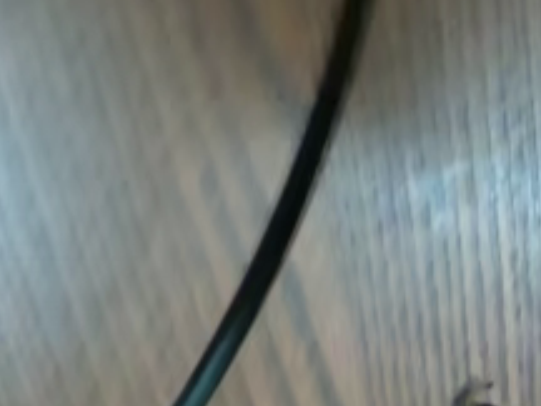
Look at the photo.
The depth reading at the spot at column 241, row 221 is 7.0 inches.
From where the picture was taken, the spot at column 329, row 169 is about 6.8 inches away.
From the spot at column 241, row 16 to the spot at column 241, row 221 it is 1.8 inches.
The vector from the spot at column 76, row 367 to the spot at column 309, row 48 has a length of 3.7 inches.
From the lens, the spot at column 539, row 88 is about 6.5 inches away.
